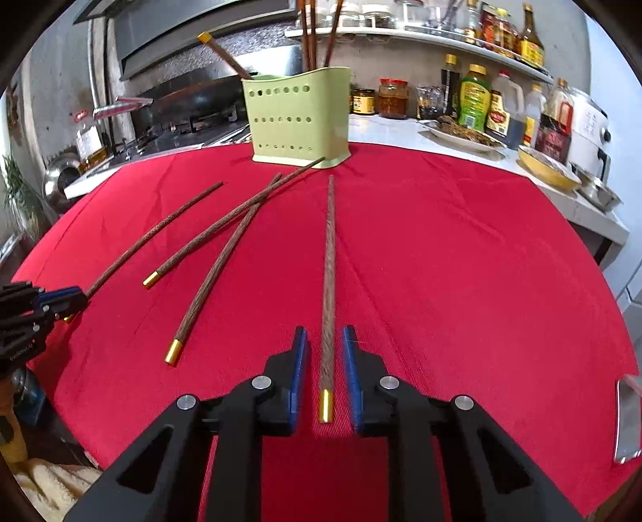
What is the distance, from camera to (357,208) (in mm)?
230

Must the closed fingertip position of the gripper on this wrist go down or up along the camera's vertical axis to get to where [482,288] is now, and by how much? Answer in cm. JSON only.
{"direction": "up", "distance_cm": 2.6}

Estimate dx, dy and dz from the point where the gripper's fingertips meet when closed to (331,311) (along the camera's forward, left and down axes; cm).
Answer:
(1.8, -0.3, -1.4)

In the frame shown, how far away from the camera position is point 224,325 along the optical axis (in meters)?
0.14

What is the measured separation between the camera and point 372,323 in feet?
0.46

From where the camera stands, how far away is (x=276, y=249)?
0.19 meters

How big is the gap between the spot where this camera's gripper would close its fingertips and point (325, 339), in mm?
4

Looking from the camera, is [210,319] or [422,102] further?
[422,102]

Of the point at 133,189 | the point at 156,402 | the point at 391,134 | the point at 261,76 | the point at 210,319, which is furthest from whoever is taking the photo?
the point at 391,134

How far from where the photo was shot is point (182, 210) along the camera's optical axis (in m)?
0.25

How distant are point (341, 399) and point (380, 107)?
30.86 inches

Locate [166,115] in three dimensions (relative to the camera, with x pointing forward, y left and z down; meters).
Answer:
(0.496, 0.457, -0.460)

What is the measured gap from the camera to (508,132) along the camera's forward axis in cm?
49.2

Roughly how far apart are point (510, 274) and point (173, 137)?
0.91 meters

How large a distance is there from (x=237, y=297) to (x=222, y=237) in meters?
0.07

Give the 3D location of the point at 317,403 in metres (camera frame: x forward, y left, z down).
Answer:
(0.110, 0.003, 0.064)

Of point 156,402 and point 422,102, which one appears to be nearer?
point 156,402

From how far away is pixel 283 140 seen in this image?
0.982ft

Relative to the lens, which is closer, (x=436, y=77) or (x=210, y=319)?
(x=210, y=319)

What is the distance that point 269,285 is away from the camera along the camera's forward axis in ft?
0.54

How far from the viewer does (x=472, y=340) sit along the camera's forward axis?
128 millimetres

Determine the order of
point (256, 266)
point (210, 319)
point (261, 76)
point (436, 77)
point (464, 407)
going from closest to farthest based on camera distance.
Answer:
point (464, 407)
point (210, 319)
point (256, 266)
point (261, 76)
point (436, 77)

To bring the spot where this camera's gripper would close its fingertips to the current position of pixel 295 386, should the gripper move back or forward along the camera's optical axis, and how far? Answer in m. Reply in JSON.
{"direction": "back", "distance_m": 0.054}

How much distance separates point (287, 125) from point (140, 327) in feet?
0.94

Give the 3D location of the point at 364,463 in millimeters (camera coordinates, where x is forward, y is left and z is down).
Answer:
(87, -18, 86)

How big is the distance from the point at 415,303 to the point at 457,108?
0.76 m

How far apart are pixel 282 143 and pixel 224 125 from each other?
0.44 meters
